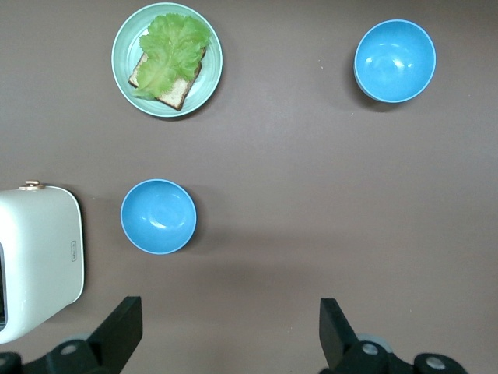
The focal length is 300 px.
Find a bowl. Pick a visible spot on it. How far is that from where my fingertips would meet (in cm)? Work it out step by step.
Where the fingertips would meet: pixel (232, 304), depth ≈ 16.4 cm
Bowl: pixel (394, 58), depth ≈ 53.9 cm
Ahead = object depth - fingertip depth = 53.9 - 16.4 = 37.5 cm
Right of the fingertips ≈ 26.9 cm
Down from the fingertips ≈ -30.1 cm
Distance = √(ahead² + right² + down²) = √(37.5² + 26.9² + (-30.1)²) = 55.1 cm
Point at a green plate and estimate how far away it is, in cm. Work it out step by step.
Position in the image: (127, 51)
Edge pixels: (127, 20), (206, 99)
Span in pixels = √((206 - 127)² + (99 - 20)²) = 112 px
Actual span ≈ 20.0 cm
Distance = focal length × actual span / span in pixels = 300 × 20.0 / 112 = 53.6 cm
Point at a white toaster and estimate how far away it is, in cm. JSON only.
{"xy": [42, 278], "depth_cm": 47.8}
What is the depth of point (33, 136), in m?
0.58
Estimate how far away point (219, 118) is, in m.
0.57
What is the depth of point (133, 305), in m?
0.14
